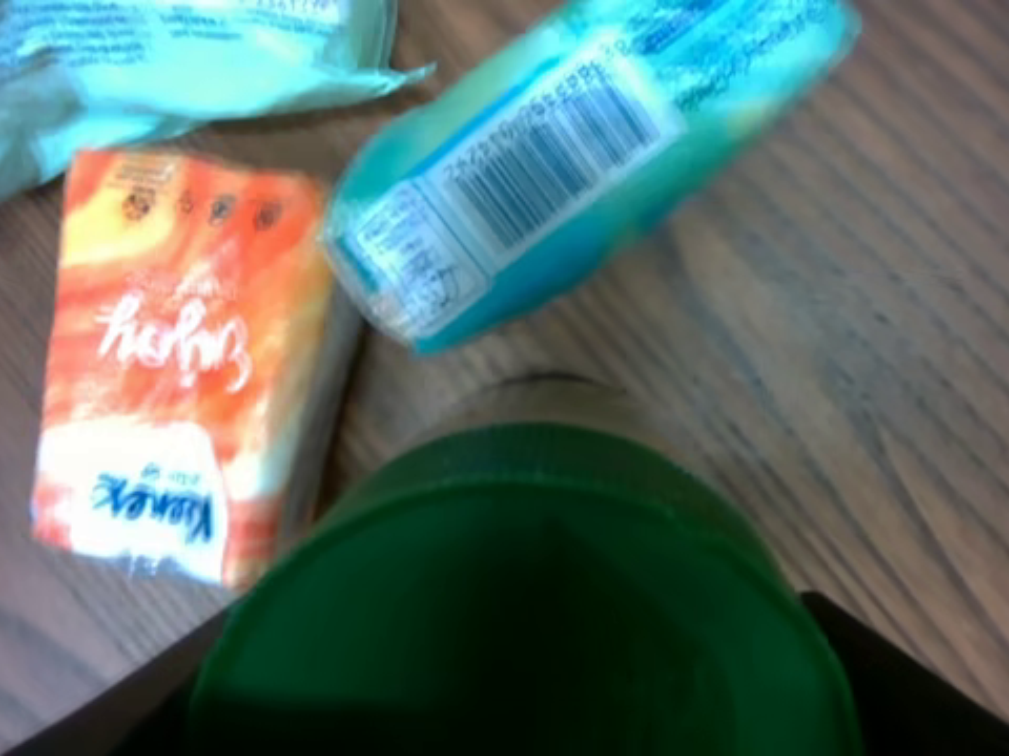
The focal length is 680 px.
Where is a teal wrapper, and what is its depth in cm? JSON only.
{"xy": [532, 169], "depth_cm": 9.1}
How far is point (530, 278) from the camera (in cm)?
9.6
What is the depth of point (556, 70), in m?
0.090
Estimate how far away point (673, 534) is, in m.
0.061
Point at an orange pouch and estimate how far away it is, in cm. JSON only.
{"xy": [196, 284], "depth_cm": 12.0}
